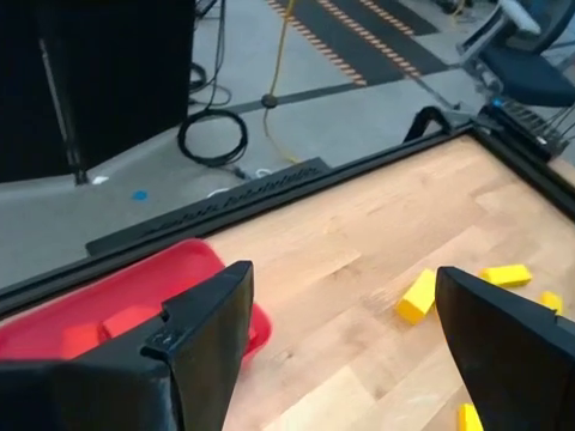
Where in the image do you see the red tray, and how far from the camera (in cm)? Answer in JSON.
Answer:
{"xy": [34, 329], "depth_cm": 31.4}

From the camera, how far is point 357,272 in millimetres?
484

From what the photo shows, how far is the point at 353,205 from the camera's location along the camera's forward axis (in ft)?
1.826

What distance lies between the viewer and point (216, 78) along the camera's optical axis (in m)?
2.140

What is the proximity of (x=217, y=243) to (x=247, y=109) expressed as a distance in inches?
65.29

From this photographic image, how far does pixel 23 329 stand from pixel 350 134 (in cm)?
190.7

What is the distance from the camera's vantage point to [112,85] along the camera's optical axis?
4.492ft

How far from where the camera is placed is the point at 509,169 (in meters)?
0.723

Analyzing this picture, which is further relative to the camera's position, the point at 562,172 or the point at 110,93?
the point at 110,93

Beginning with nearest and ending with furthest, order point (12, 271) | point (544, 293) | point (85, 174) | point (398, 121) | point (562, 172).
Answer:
1. point (544, 293)
2. point (562, 172)
3. point (12, 271)
4. point (85, 174)
5. point (398, 121)

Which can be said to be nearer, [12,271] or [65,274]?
[65,274]

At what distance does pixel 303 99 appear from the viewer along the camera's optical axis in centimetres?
217.8

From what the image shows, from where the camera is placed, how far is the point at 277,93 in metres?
2.175

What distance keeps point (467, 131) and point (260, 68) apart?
1.771m

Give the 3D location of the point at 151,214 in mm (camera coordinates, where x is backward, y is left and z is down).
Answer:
(-1489, 506, -2)

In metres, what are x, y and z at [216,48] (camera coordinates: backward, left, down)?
(-2.302, 0.413, -0.976)

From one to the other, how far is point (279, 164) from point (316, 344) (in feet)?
4.698

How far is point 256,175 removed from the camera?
5.622 feet
